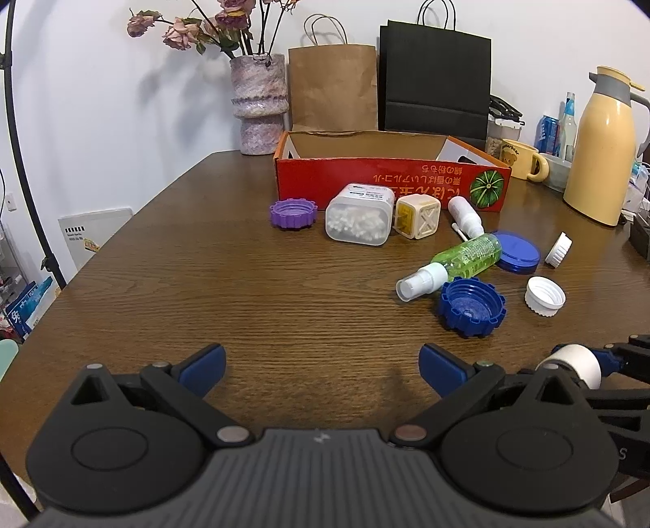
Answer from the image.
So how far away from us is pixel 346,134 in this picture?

About 0.538 m from the camera.

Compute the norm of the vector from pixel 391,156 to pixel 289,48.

Straight line: 0.375 m.

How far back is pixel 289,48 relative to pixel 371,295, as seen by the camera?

That's about 0.336 m.

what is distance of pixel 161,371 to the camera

Approximately 0.084 m.

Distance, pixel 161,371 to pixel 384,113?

My estimate is 0.680 m.

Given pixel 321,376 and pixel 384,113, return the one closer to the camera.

It looks like pixel 321,376 is nearer.

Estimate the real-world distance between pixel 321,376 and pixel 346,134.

roughly 0.485 m

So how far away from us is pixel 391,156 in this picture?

It's roughly 0.568 m from the lens.

